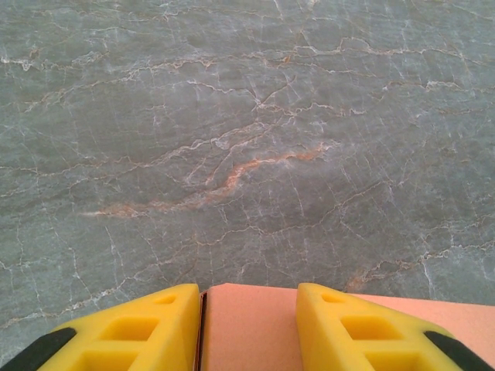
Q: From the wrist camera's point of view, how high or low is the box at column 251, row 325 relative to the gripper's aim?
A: The up/down offset of the box at column 251, row 325 from the tool axis, in the gripper's frame, is 0.7 cm down.
